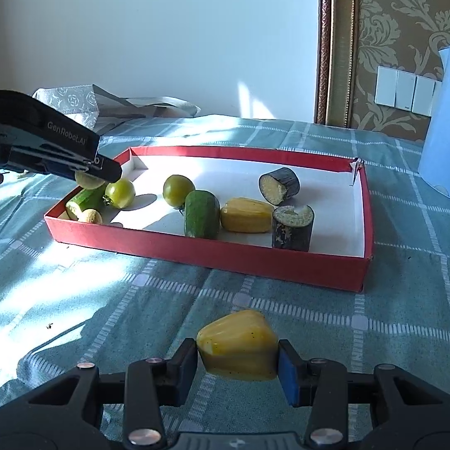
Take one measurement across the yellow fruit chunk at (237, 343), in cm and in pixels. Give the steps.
Real size: about 2.9 cm
Opposite edges: (237, 312), (237, 379)
Size in pixels = 379 - 312 = 67 px
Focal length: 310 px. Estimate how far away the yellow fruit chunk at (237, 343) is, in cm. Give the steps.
Distance = focal length * real size / size in pixels = 310 * 2.9 / 67 = 13.4 cm
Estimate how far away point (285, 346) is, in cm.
12.1
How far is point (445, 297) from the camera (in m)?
0.226
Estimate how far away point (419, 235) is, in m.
0.292
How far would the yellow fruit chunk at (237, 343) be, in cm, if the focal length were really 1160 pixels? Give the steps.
Distance = focal length * real size / size in pixels = 1160 * 2.9 / 67 = 50.2 cm
